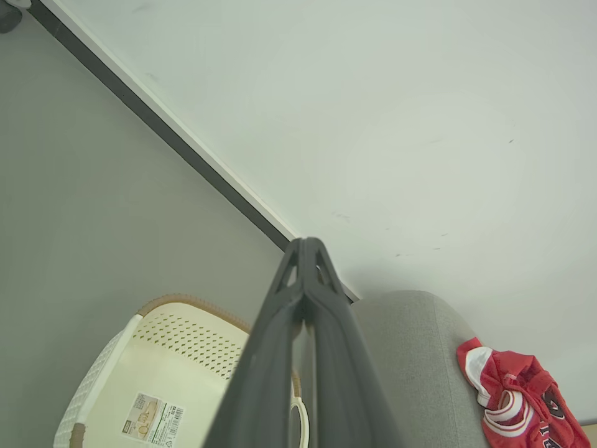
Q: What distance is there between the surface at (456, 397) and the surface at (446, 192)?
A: They're about 40.7 centimeters apart.
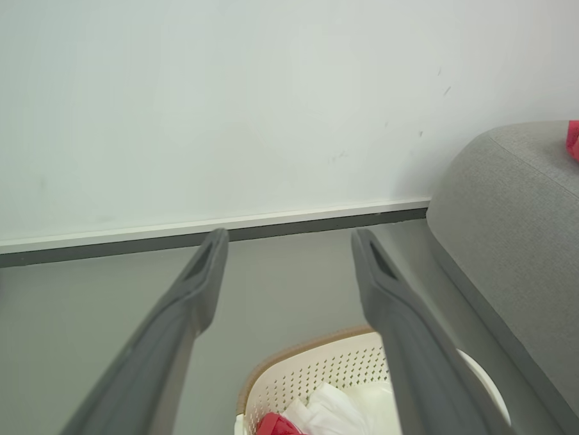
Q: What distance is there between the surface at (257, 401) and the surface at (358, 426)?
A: They're about 16.3 centimeters apart.
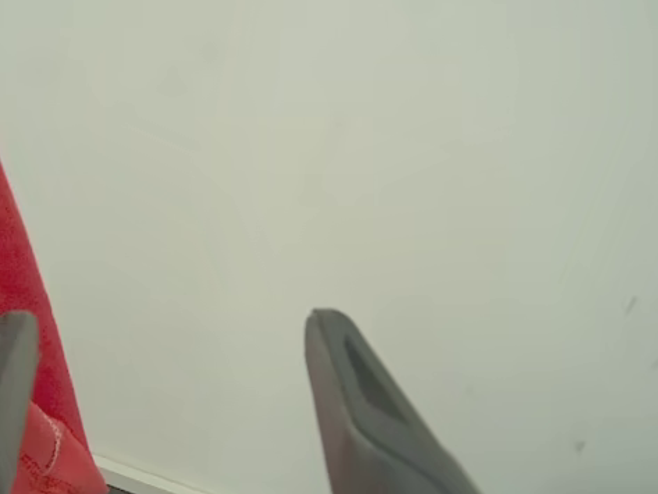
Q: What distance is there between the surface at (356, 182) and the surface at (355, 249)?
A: They're about 5.5 centimeters apart.
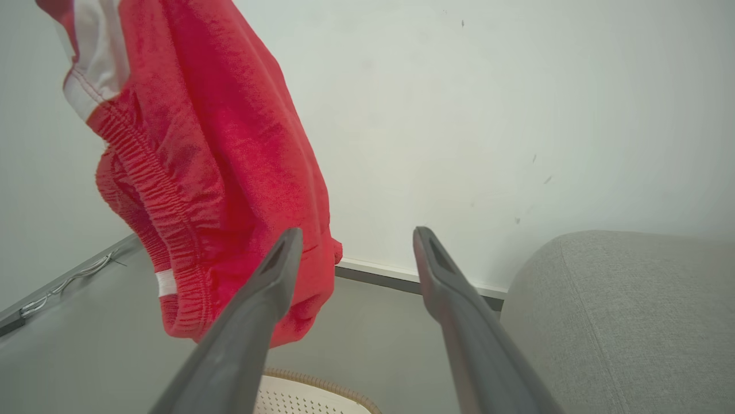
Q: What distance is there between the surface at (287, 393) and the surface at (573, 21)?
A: They're about 70.6 centimeters apart.
